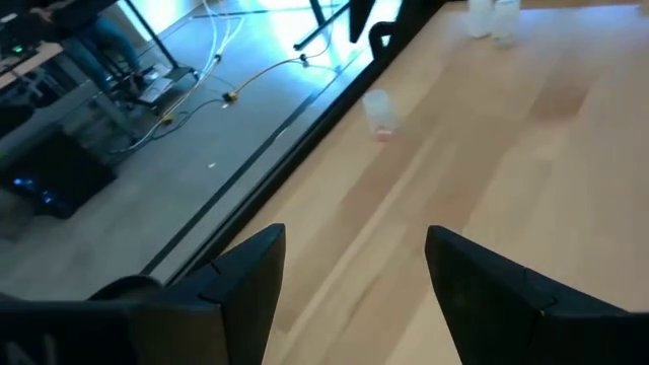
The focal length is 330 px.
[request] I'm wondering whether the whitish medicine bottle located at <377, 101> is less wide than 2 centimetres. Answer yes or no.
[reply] no
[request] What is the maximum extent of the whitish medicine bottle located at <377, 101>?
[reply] roughly 7.0 centimetres
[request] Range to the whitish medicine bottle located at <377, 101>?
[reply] roughly 41.1 centimetres
